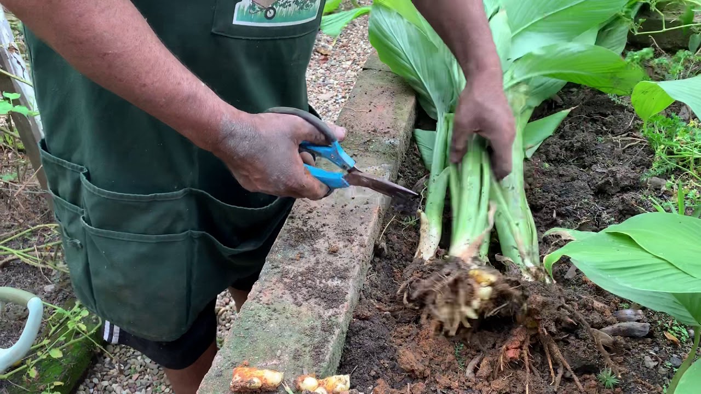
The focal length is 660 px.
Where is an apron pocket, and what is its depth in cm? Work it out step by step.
Pixel: (182, 216)
Edge pixels: (85, 206), (276, 224)
Size in pixels = √((276 - 85)² + (224 - 206)²) = 192 px
Real size ≈ 25.8 cm
Distance = focal length · real size / size in pixels = 660 · 25.8 / 192 = 88.7 cm
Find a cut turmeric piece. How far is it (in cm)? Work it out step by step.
Pixel: (324, 384)
Edge pixels: (297, 383), (350, 384)
Size in pixels = √((350 - 297)² + (384 - 383)²) = 53 px
Real size ≈ 6.0 cm
Distance = focal length · real size / size in pixels = 660 · 6.0 / 53 = 74.7 cm
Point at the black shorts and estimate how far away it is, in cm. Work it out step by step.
Pixel: (184, 343)
Edge pixels: (109, 343), (257, 279)
Size in pixels = √((257 - 109)² + (343 - 279)²) = 161 px
Real size ≈ 25.2 cm
Distance = focal length · real size / size in pixels = 660 · 25.2 / 161 = 103.3 cm
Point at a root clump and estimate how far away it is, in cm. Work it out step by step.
Pixel: (496, 299)
Edge pixels: (406, 274), (616, 366)
Size in pixels = √((616 - 406)² + (366 - 274)²) = 229 px
Real size ≈ 29.8 cm
Distance = focal length · real size / size in pixels = 660 · 29.8 / 229 = 85.9 cm
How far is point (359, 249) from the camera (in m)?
0.911
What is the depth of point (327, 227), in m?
0.946
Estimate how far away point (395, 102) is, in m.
1.193
